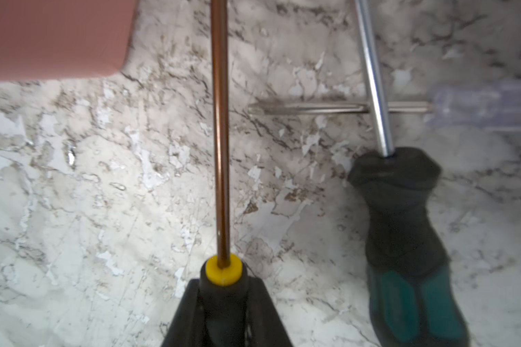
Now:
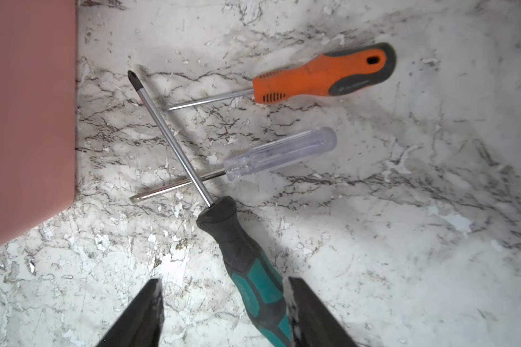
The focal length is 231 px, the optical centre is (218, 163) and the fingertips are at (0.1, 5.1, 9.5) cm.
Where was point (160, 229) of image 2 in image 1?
[271, 163]
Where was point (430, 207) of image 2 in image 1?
out of view
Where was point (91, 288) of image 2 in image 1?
[147, 211]
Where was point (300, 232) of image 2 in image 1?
[489, 236]
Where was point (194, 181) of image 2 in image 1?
[377, 109]
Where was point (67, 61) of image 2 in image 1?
out of view
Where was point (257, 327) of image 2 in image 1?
out of view
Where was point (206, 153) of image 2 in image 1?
[395, 64]
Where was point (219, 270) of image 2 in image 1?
[337, 247]
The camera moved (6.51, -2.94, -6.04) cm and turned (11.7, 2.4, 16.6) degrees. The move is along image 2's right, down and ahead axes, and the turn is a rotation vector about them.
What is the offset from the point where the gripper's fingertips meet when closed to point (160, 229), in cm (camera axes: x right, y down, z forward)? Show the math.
Same point in image 1: (271, 163)
Lens distortion: small
Corrected for the turn = (271, 163) rotated by (-11.7, -2.4, -16.6) degrees = (266, 196)
Shift in x = 266 - 160 = 106 px
Pixels from centre = 266 - 218 = 48 px
Depth = (focal length * move right - pixels from centre * move ahead) / shift = (231 * 6.51 - 48 * (-6.04)) / 106 = (1503.81 - (-289.92)) / 106 = 1793.73 / 106 = 16.9 cm
Right of the camera ~ -4.3 cm
Down from the camera ~ 4.5 cm
Offset = (right, down, depth) - fingertips = (-4.3, 4.5, 16.9) - (0.1, 5.1, 9.5) = (-4.4, -0.6, 7.4) cm
Between the fingers? no
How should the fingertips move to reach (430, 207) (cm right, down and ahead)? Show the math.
Same point in image 1: out of view, so can't triangulate
Depth ~ 15.8 cm
Right of the camera ~ 14.5 cm
Down from the camera ~ 2.8 cm
Offset = (right, down, depth) - fingertips = (14.5, 2.8, 15.8) - (0.1, 5.1, 9.5) = (14.4, -2.3, 6.3) cm
Between the fingers? no
